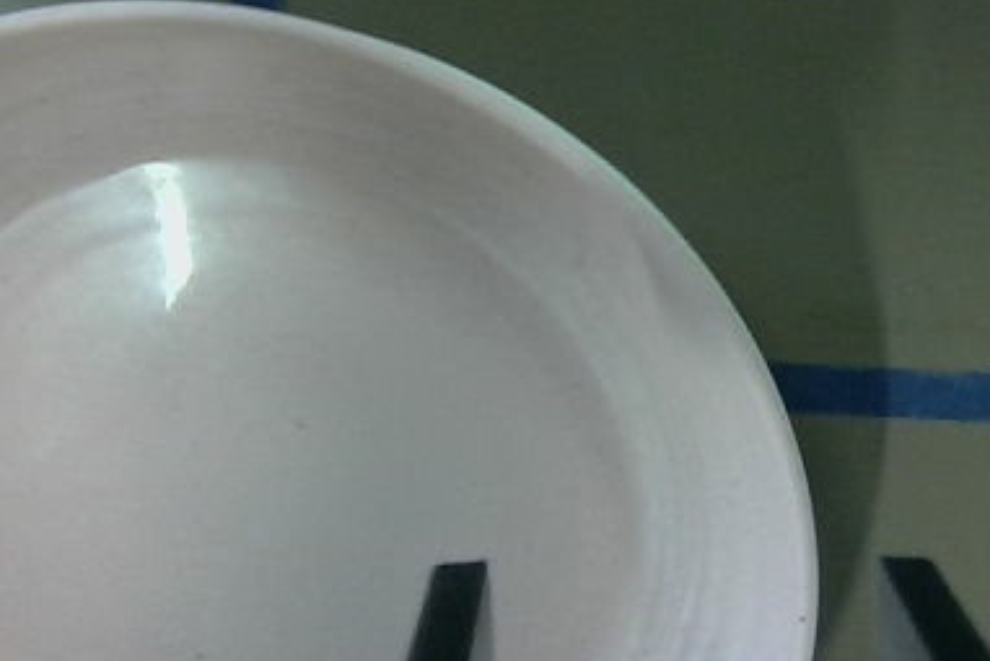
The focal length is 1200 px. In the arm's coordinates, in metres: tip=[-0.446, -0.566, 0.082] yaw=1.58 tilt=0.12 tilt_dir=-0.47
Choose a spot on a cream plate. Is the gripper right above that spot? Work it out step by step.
Cream plate: pixel (180, 322)
Going straight down, the gripper lands at: (673, 425)
Error right in the image ≈ -0.097 m
Error up in the image ≈ 0.016 m
Image right, in the arm's axes = (cos(yaw), sin(yaw)) = (cos(1.58), sin(1.58)) = (-0.009, 1.000)
Image up, in the arm's axes = (-sin(yaw), cos(yaw)) = (-1.000, -0.009)
Move = error right × image right + error up × image up = -0.097 × (-0.009, 1.000) + 0.016 × (-1.000, -0.009) = (-0.015, -0.097) m
Target = tip + move = (-0.446, -0.566) + (-0.015, -0.097) = (-0.461, -0.663) m
Distance to move = √((-0.015)² + (-0.097)²) = 0.098 m
Lined up (within 0.02 m)? 0.098 ≥ 0.02, so no
